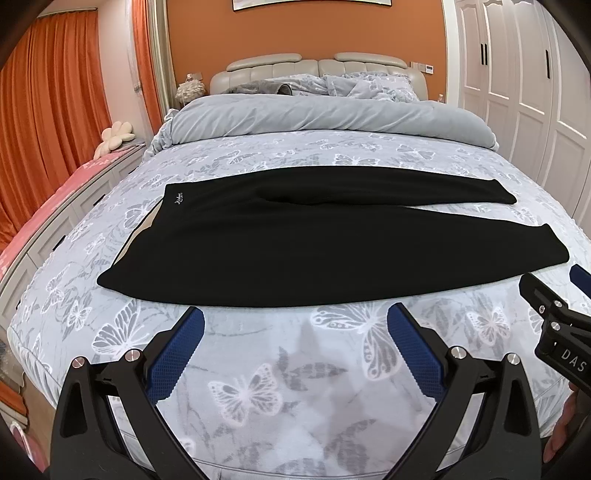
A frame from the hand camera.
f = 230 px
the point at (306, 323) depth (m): 0.24
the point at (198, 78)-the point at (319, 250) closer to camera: point at (319, 250)
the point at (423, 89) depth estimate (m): 1.38
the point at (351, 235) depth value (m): 0.33
